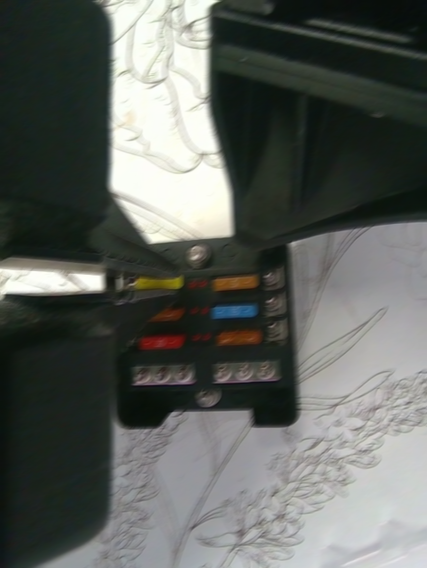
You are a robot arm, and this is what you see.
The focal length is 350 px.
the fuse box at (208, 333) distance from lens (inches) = 6.4
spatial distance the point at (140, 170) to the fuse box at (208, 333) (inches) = 3.9
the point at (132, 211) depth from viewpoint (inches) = 7.6
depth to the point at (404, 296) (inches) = 7.0
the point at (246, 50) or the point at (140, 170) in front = point at (246, 50)
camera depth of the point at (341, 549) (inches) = 7.3
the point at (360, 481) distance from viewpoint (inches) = 7.2
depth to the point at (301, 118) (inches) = 3.5
